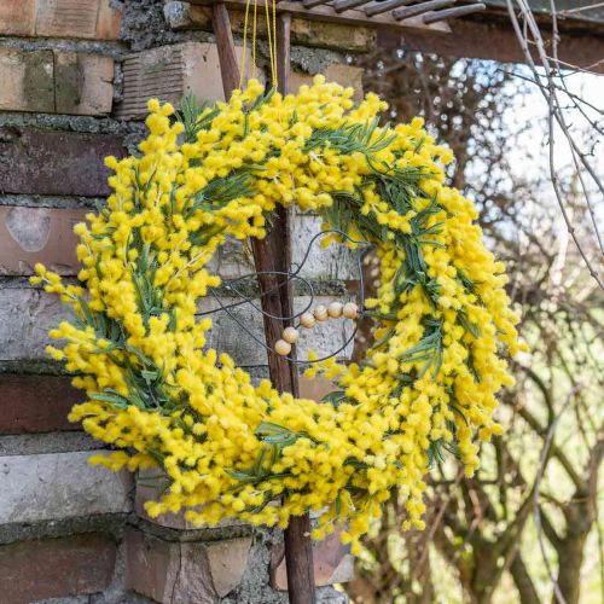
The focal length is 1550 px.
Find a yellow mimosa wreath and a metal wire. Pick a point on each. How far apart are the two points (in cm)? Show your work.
Yellow mimosa wreath: at (218, 395), depth ≈ 124.0 cm
Metal wire: at (272, 290), depth ≈ 133.5 cm
Difference across the image ≈ 9.5 cm
Depth difference = 133.5 - 124.0 = 9.5 cm
Distance = sqrt(difference across the image^2 + depth difference^2) = sqrt(9.5^2 + 9.5^2) = 13.4 cm
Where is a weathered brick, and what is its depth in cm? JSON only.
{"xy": [170, 76], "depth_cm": 139.6}
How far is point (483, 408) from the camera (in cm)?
131.3
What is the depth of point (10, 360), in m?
1.363
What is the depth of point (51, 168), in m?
1.387
